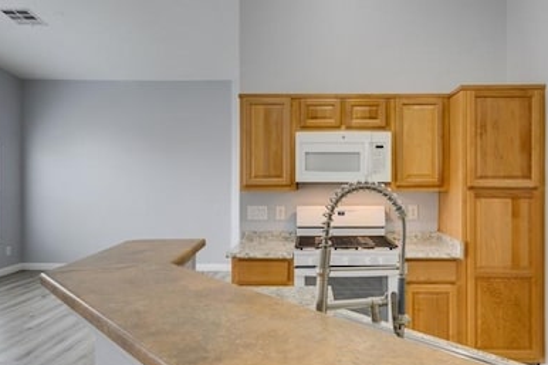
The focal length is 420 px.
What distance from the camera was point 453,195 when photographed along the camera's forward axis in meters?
3.14

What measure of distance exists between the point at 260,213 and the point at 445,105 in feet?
5.91

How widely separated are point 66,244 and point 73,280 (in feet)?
20.3

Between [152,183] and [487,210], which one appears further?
[152,183]

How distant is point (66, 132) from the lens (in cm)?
669

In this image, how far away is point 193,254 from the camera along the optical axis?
1.76 metres

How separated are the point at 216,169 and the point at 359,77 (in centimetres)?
329

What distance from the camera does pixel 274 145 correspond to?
3462mm

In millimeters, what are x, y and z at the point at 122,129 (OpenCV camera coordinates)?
(-2239, -800, 6580)

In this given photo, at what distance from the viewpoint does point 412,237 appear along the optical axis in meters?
3.51

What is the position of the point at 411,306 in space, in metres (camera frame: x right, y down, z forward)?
(0.98, 0.87, 2.96)

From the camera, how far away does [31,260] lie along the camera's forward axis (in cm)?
687

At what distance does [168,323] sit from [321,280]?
51cm

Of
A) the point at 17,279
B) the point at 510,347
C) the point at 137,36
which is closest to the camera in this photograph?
the point at 510,347

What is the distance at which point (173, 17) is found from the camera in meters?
4.83

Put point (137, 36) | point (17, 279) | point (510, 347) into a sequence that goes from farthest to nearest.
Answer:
1. point (17, 279)
2. point (137, 36)
3. point (510, 347)

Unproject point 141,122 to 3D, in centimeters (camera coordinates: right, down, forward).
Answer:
(-196, -91, 654)

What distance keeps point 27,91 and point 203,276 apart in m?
6.79

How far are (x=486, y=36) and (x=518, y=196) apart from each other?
5.05ft

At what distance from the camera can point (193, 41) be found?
536cm

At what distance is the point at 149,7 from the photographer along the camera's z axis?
4645 mm

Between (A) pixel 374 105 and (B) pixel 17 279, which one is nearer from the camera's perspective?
(A) pixel 374 105

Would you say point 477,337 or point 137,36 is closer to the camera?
point 477,337
